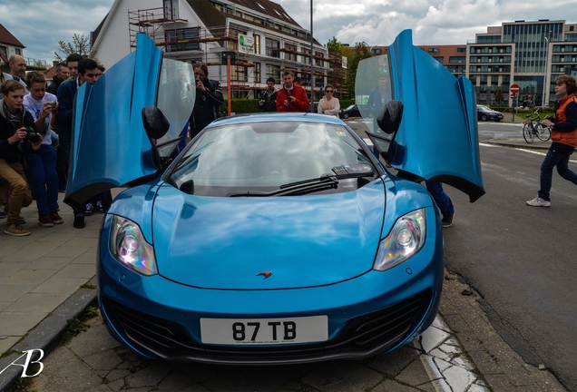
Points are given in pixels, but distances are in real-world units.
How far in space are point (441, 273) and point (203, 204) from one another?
135 cm

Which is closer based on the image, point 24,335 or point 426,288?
point 426,288

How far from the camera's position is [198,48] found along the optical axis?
2119 inches

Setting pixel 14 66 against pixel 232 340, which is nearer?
pixel 232 340

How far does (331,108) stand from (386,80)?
441 cm

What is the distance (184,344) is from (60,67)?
20.2 feet

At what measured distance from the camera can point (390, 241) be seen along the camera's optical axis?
2.65 meters

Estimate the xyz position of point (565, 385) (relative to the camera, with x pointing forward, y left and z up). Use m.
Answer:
(2.50, -1.33, -0.91)

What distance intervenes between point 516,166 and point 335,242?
10.2m

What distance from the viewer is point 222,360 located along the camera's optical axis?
7.64ft

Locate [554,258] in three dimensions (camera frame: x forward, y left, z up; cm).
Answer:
(462, -237, -55)

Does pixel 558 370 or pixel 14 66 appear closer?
pixel 558 370

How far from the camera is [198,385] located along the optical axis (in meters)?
2.54

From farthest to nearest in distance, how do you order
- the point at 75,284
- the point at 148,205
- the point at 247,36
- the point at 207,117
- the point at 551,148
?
the point at 247,36, the point at 207,117, the point at 551,148, the point at 75,284, the point at 148,205

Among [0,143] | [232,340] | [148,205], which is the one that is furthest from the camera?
[0,143]

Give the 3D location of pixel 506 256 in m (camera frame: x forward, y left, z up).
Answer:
(4.70, -1.97, -0.55)

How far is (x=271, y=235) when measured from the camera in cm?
263

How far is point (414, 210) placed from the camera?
9.56ft

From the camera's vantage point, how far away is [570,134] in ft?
22.2

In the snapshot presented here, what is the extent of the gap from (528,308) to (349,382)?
1643 mm

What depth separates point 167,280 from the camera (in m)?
2.44

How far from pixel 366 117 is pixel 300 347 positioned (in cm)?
350

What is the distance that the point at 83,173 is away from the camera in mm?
3838
